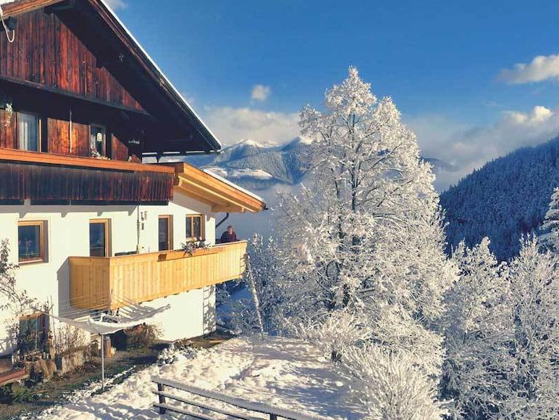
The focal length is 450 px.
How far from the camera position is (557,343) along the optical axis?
2277 cm

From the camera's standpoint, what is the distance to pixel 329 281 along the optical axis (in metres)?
19.0

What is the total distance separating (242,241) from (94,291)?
24.4 feet

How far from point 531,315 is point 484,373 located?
4.02m

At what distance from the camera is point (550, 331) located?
22663mm

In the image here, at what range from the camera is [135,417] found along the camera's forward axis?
10.2 m

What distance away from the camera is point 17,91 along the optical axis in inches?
470

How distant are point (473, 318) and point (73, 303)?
62.8 ft

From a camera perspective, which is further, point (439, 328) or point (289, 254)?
point (439, 328)

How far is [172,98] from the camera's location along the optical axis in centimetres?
1529

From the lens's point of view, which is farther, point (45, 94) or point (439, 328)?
point (439, 328)

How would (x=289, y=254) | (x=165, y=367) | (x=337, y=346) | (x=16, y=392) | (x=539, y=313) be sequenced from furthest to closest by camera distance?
(x=539, y=313) → (x=289, y=254) → (x=337, y=346) → (x=165, y=367) → (x=16, y=392)

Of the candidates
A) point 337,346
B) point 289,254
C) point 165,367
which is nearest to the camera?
point 165,367

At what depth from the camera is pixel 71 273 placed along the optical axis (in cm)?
1303

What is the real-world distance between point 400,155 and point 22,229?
13571mm

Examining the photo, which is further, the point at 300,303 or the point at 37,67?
the point at 300,303

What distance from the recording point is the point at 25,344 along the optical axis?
11836 millimetres

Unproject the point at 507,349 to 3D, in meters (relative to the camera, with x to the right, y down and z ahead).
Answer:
(11.78, 7.17, 23.08)

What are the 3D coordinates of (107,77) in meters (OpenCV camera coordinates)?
(-5.28, -4.06, 13.81)

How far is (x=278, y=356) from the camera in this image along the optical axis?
15704 mm

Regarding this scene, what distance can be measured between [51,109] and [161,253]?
5.23 m

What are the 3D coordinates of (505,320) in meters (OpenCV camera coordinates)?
(11.69, 5.75, 23.21)

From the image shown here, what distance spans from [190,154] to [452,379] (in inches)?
660
